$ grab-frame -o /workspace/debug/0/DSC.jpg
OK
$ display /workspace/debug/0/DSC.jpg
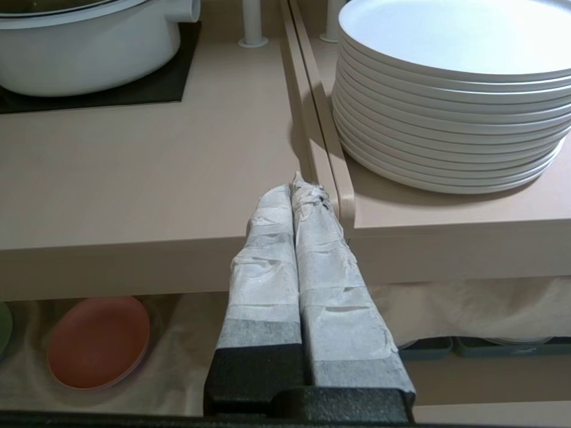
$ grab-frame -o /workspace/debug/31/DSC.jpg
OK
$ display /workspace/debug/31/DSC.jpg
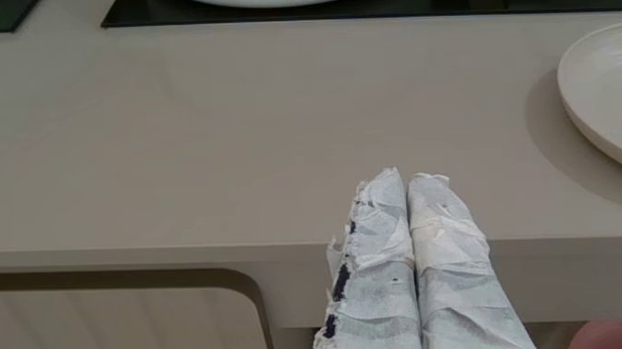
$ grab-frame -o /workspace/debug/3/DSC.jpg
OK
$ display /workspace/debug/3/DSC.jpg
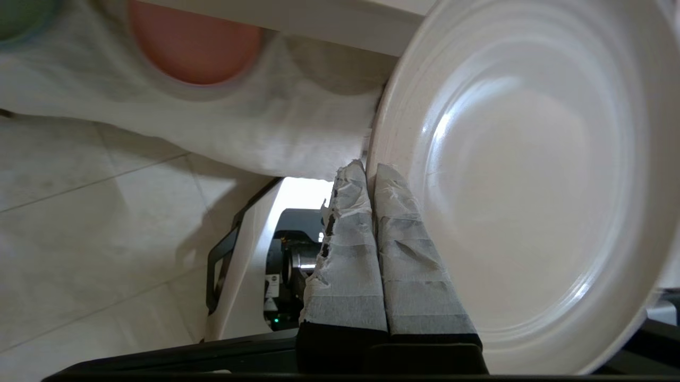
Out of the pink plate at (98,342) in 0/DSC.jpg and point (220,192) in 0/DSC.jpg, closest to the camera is point (220,192) in 0/DSC.jpg.
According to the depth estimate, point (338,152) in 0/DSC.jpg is 38.8 cm from the camera.
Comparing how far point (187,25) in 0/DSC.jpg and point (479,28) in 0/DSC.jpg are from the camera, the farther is point (187,25) in 0/DSC.jpg.
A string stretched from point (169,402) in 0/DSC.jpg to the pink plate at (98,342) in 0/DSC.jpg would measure 18.7 cm.
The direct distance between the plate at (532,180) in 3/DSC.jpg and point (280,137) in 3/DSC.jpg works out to 57.8 cm.
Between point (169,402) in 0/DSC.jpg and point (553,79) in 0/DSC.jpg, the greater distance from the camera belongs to point (169,402) in 0/DSC.jpg.
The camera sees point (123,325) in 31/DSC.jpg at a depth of 38.8 cm.
